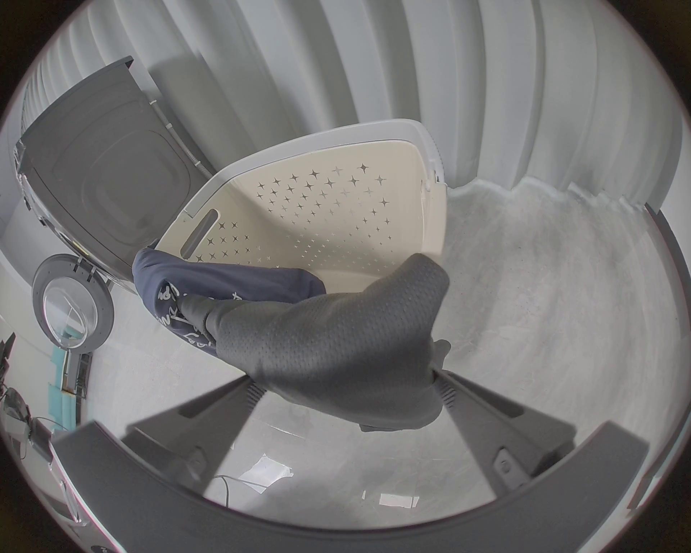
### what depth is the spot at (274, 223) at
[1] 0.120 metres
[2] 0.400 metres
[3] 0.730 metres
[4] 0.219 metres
[2]

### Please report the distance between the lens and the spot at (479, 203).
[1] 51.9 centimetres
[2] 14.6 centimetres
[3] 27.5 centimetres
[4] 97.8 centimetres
[1]

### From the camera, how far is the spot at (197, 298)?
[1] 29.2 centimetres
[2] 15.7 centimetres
[2]

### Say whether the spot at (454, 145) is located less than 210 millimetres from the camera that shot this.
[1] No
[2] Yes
[1]

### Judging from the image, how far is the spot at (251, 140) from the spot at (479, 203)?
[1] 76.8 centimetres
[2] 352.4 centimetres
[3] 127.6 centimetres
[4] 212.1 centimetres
[1]

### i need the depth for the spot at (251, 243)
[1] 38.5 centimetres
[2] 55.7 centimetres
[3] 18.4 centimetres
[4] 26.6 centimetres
[1]

